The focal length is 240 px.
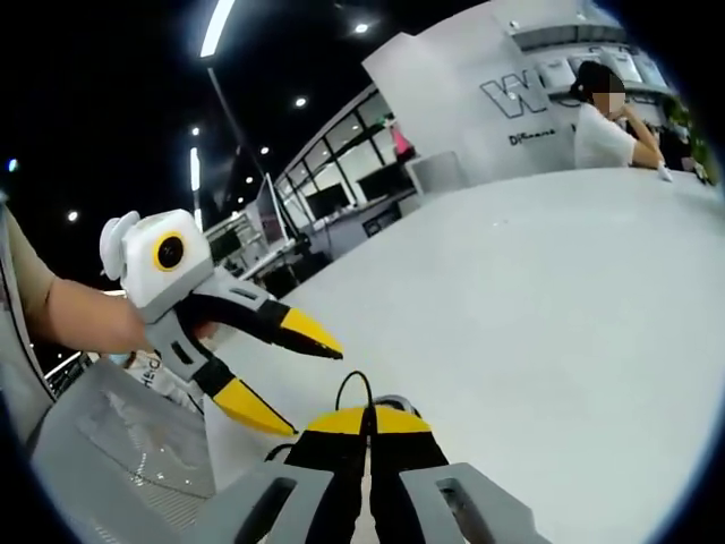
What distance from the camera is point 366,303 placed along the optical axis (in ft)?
1.198

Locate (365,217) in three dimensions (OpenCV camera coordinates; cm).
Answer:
(-0.3, -60.7, 198.9)

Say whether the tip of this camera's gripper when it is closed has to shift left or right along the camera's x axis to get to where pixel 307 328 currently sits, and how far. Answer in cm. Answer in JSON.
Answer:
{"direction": "left", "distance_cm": 4.4}

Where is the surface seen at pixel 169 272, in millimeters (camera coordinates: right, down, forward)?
(-131, -10, 121)

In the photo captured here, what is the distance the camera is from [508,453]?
9.5 centimetres

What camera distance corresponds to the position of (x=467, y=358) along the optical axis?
18.0cm

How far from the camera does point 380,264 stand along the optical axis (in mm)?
501

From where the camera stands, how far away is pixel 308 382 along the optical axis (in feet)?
0.801

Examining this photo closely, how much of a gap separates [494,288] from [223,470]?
35.1 cm

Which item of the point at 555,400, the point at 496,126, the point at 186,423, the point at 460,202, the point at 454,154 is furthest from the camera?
the point at 496,126

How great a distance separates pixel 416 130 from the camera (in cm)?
207.6

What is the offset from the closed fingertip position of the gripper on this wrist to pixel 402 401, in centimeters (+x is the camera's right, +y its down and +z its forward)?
(2.1, 1.4, 2.0)

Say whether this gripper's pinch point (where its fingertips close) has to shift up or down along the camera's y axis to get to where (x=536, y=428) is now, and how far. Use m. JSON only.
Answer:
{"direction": "down", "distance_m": 0.022}

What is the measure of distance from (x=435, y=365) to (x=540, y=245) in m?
0.246

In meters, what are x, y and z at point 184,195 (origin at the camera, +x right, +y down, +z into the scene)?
(-2.822, -1.440, 2.733)

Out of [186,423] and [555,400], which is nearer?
[555,400]

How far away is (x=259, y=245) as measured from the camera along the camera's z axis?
382.3cm

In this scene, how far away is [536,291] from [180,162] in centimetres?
359.0

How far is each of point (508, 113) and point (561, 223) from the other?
7.256 ft

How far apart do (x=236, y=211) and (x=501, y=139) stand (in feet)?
15.260

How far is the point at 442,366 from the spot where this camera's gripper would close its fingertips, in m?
0.086

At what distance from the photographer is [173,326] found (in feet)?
0.412

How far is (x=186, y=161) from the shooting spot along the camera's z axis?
84.94 inches

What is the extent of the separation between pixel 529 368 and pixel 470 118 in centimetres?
251.1

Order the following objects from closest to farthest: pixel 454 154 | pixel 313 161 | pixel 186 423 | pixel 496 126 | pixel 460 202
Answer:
pixel 186 423 → pixel 460 202 → pixel 454 154 → pixel 496 126 → pixel 313 161

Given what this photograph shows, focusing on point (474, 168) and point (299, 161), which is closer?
point (474, 168)

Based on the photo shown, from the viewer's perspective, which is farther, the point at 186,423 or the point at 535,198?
the point at 535,198
